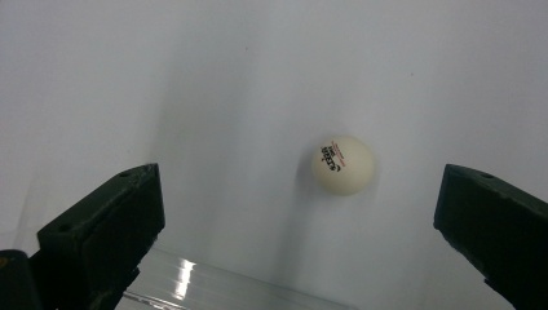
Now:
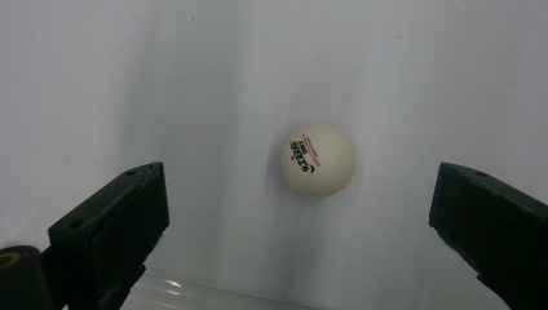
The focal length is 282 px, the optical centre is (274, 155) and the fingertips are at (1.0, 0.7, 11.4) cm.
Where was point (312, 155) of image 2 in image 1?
[339, 157]
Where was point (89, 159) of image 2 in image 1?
[133, 152]
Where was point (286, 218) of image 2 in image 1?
[307, 216]
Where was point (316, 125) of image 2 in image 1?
[342, 137]
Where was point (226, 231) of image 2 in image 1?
[249, 222]
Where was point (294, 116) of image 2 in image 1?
[323, 131]
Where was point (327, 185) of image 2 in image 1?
[349, 184]
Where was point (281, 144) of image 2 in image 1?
[311, 150]
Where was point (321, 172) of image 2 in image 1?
[345, 172]
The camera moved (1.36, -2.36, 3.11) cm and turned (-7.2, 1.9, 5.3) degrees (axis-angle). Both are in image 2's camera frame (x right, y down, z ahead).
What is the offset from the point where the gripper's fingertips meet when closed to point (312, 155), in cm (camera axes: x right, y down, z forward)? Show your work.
Match in image 1: (339, 157)
Lens distortion: small
With the camera's turn undone = (339, 157) rotated by (7.2, -1.9, -5.3) degrees = (328, 116)
Disparity in y = 116 - 155 = -39 px
Pixels from centre = 116 - 155 = -39 px
Depth = (focal length · move down - pixels from centre · move ahead) / disparity = (282 · (-2.36) - (-39) · 3.11) / (-39) = (-665.52 - (-121.29)) / (-39) = -544.23 / (-39) = 14.0 cm
Right of the camera = (x - centre x) · depth / focal length = (312 - 274) · 14.0 / 282 = 1.9 cm
Down from the camera = (y - centre y) · depth / focal length = (155 - 155) · 14.0 / 282 = 0.0 cm
Offset = (right, down, depth) - fingertips = (1.9, 0.0, 14.0) - (1.0, 0.7, 11.4) = (0.9, -0.7, 2.6) cm
If I closed now, would that point be between the fingertips? no
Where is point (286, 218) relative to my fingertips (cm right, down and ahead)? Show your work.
Match in image 1: (307, 216)
Lens distortion: small
With the camera's turn undone = (307, 216) rotated by (7.2, -1.9, -5.3) degrees = (301, 177)
Disparity in y = 177 - 218 = -41 px
Pixels from centre = 177 - 155 = 22 px
Depth = (focal length · move down - pixels from centre · move ahead) / disparity = (282 · (-2.36) - 22 · 3.11) / (-41) = (-665.52 - 68.42) / (-41) = -733.94 / (-41) = 17.9 cm
Right of the camera = (x - centre x) · depth / focal length = (286 - 274) · 17.9 / 282 = 0.8 cm
Down from the camera = (y - centre y) · depth / focal length = (218 - 155) · 17.9 / 282 = 4.0 cm
Offset = (right, down, depth) - fingertips = (0.8, 4.0, 17.9) - (1.0, 0.7, 11.4) = (-0.2, 3.3, 6.5) cm
If I closed now, would that point be between the fingertips? no
